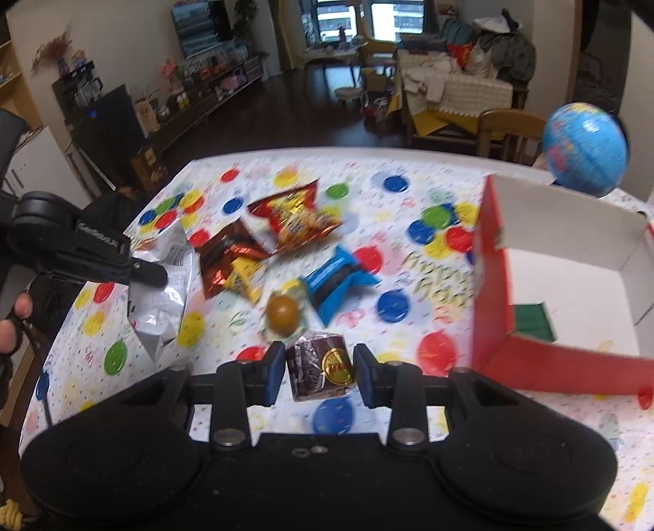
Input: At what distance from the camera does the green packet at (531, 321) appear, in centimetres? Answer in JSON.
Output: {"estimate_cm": 28.1}
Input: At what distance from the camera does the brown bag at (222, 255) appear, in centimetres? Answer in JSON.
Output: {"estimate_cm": 37.0}
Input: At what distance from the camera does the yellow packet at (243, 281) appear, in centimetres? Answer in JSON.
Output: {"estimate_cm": 35.1}
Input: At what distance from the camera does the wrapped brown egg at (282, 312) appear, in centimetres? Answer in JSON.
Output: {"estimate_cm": 32.0}
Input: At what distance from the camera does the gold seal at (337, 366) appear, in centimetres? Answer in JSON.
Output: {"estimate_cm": 13.7}
